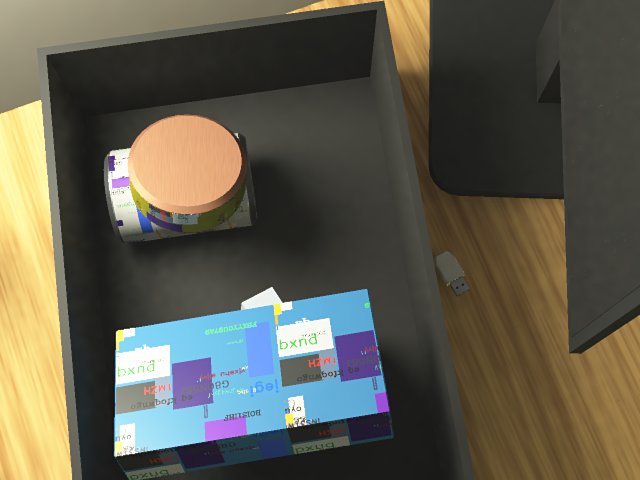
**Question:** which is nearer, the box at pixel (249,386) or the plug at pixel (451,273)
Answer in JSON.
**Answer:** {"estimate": "box"}

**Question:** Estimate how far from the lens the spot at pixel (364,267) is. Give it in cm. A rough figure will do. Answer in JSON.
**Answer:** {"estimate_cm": 81}

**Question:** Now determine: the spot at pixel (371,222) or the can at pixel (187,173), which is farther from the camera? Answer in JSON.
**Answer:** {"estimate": "spot at pixel (371,222)"}

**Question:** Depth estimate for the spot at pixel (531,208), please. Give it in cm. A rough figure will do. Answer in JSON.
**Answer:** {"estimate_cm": 83}

